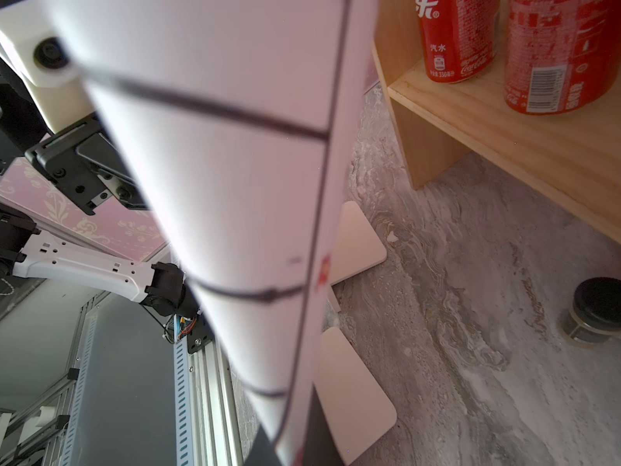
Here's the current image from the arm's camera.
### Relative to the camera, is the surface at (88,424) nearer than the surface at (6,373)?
yes

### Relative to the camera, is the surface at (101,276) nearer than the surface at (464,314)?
no

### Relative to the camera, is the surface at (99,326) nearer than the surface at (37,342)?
yes

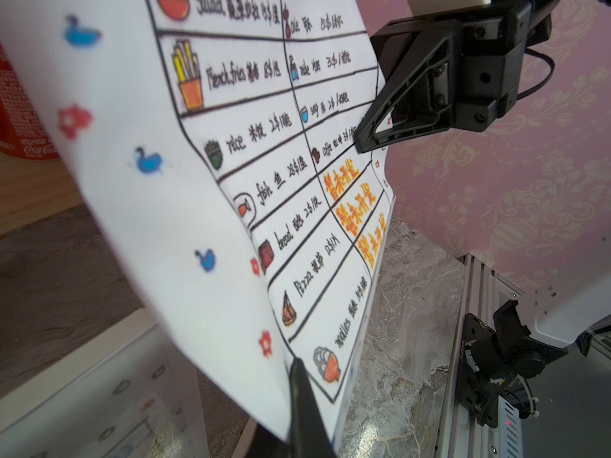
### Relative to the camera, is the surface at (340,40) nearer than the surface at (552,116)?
yes

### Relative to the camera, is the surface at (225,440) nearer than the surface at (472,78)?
no

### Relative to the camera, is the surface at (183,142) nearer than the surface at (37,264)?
yes

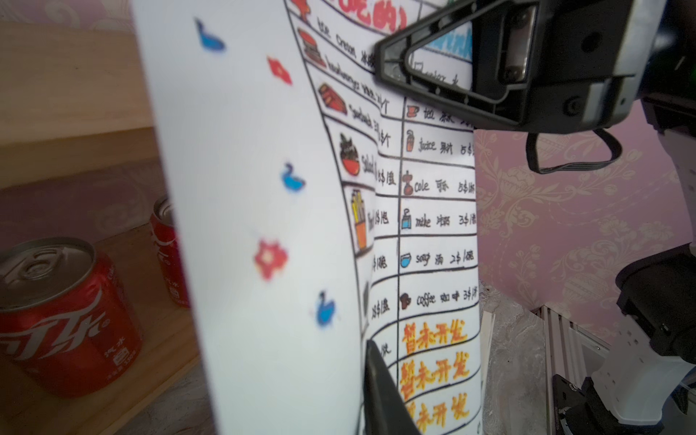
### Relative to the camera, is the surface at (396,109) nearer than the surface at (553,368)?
yes

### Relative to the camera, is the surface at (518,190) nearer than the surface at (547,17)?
no

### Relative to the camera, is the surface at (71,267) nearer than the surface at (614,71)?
no

